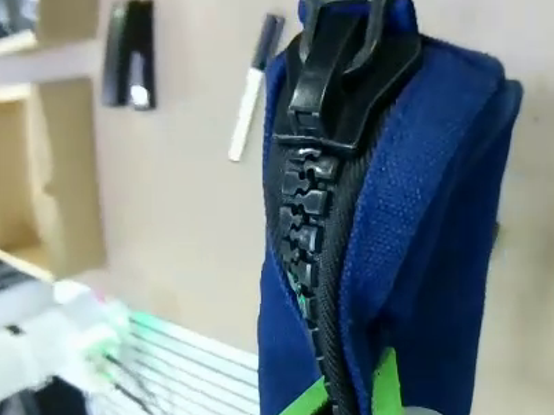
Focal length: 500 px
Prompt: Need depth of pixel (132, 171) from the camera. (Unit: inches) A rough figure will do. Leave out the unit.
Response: 22

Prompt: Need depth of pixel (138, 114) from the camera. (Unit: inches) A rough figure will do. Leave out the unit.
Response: 21

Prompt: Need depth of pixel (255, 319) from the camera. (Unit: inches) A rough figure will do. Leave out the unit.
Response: 20

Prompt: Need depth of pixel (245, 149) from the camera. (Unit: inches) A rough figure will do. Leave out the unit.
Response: 18

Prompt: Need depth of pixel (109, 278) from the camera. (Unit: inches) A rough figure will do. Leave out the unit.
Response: 25

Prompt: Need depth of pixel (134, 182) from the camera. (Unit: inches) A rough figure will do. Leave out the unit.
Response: 22

